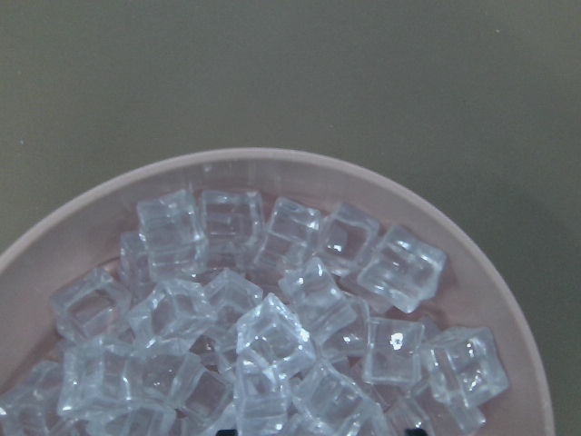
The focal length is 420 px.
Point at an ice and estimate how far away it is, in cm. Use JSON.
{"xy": [402, 272], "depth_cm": 16.3}
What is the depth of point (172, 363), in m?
0.170
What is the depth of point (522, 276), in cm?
25.2
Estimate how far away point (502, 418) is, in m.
0.161
